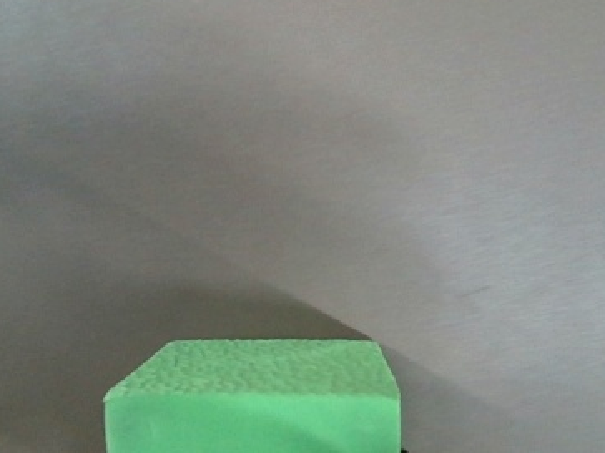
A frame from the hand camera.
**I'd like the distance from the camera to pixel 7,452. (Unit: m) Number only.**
0.200

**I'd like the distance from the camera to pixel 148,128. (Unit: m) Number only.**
0.192

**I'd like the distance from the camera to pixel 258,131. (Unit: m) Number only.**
0.191

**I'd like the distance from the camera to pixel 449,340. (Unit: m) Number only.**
0.193

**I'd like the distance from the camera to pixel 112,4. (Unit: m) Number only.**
0.190

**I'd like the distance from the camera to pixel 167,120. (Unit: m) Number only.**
0.192

